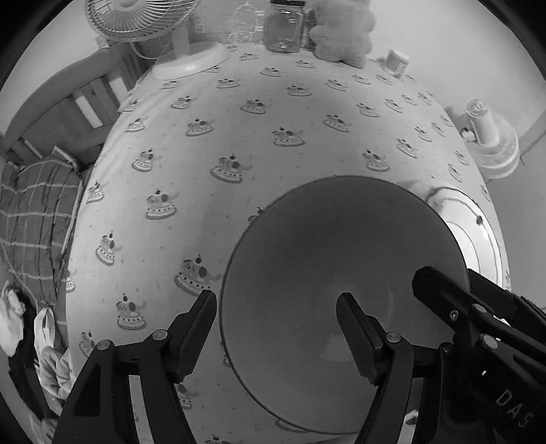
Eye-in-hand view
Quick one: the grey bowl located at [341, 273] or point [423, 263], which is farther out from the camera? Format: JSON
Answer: {"value": "grey bowl located at [341, 273]"}
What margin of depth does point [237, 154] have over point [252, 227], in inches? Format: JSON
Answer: {"value_in": 4.8}
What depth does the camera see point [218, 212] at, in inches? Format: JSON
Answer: {"value_in": 7.7}
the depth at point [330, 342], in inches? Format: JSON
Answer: {"value_in": 4.2}
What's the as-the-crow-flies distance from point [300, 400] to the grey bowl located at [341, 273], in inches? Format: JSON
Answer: {"value_in": 2.9}
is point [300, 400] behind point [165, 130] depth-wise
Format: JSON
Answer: {"value": false}
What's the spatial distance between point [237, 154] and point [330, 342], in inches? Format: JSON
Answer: {"value_in": 8.0}
